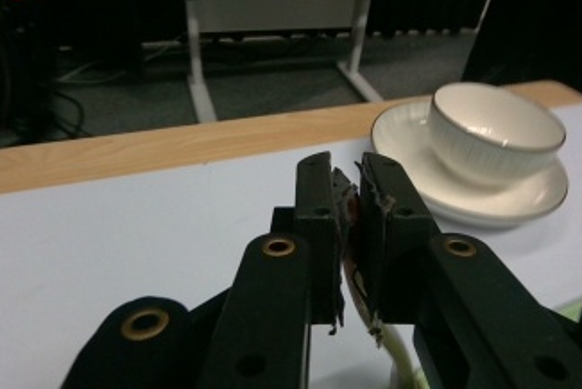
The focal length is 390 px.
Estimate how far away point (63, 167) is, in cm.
36.4
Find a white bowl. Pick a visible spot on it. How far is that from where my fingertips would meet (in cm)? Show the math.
Where the fingertips would meet: pixel (343, 200), depth ≈ 11.4 cm
White bowl: pixel (493, 124), depth ≈ 38.2 cm
Ahead = object depth − fingertip depth = 38.2 − 11.4 = 26.8 cm
Right of the fingertips ≈ 17.1 cm
Down from the fingertips ≈ -5.6 cm
Distance = √(ahead² + right² + down²) = √(26.8² + 17.1² + (-5.6)²) = 32.3 cm
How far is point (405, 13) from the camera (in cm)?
238.4
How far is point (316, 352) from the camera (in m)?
0.236
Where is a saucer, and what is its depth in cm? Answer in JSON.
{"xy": [522, 205], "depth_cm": 33.6}
